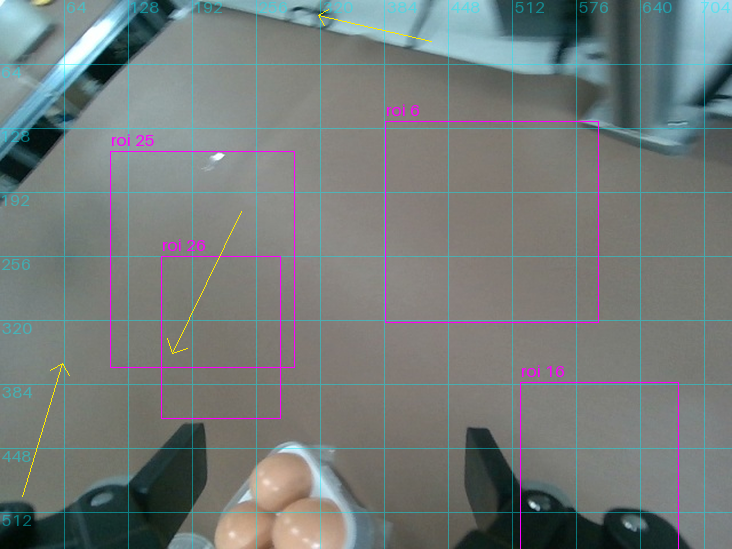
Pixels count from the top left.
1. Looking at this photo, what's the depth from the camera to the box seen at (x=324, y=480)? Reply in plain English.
I'd estimate 326 millimetres.
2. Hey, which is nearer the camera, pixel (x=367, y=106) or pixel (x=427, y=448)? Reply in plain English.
Pixel (x=427, y=448) is in front.
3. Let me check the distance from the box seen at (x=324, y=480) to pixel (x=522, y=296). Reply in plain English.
I'd say 209 millimetres.
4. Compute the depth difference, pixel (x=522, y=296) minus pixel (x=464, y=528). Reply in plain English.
Roughly 56 millimetres farther from the camera.
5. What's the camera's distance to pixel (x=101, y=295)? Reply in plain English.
Maybe 674 millimetres.
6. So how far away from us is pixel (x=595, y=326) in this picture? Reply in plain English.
Around 321 millimetres.
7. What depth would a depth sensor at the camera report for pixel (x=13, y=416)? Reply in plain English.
Close to 637 millimetres.
